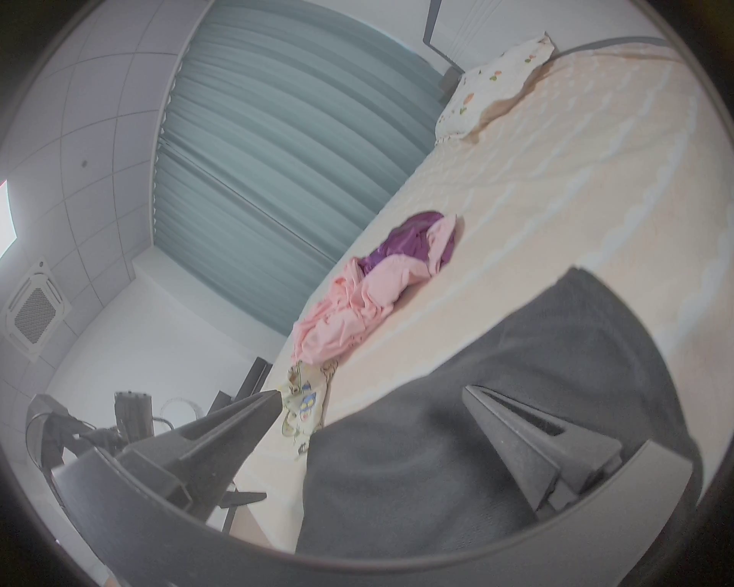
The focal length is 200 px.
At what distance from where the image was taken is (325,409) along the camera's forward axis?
308mm

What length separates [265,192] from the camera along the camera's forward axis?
150.6 centimetres

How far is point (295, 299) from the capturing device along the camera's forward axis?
7.482ft

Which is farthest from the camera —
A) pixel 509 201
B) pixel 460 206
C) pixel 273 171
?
pixel 273 171

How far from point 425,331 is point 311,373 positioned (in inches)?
9.48

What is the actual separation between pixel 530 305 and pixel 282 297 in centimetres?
245.2

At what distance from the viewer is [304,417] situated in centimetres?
29.3

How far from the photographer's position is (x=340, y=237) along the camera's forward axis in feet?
5.60

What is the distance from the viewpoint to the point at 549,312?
0.10m

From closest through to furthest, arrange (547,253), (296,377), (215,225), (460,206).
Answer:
1. (547,253)
2. (460,206)
3. (296,377)
4. (215,225)

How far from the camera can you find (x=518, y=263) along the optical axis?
151mm

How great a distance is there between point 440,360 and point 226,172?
2.16m

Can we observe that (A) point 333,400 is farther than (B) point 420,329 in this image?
Yes

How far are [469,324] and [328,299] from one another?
31.3cm

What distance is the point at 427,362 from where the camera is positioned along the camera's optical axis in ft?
0.61

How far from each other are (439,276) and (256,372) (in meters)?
2.78

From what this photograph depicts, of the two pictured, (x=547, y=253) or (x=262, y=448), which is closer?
(x=547, y=253)

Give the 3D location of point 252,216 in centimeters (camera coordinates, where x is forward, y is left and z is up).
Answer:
(166.8, 109.0, 74.3)

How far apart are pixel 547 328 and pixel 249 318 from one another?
307.3 cm

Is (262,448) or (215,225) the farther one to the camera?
(215,225)

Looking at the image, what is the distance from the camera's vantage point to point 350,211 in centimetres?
154.7

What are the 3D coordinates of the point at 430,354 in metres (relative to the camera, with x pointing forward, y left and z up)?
(0.189, -0.064, -0.060)

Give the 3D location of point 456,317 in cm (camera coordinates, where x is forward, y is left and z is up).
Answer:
(18.7, -9.0, -2.3)
